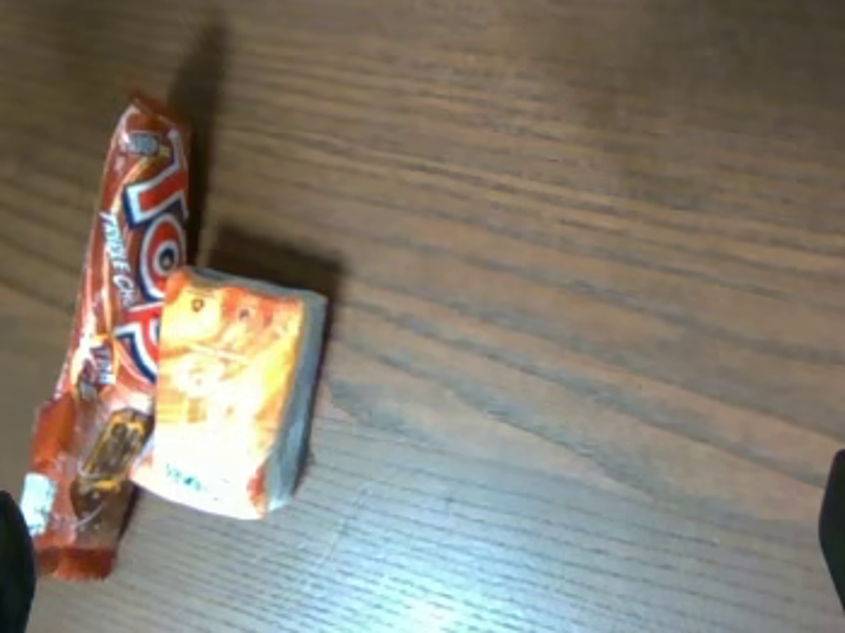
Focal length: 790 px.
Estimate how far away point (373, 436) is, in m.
0.27
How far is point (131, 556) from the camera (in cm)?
28.9
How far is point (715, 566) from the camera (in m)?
0.24
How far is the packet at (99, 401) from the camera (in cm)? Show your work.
Actual span ≈ 15.9 cm
Opposite edges: (52, 574), (176, 120)
Apparent span = √((176 - 52)² + (574 - 120)²) = 471 px
Distance from the camera = focal length × actual span / apparent span = 790 × 15.9 / 471 = 26.7 cm
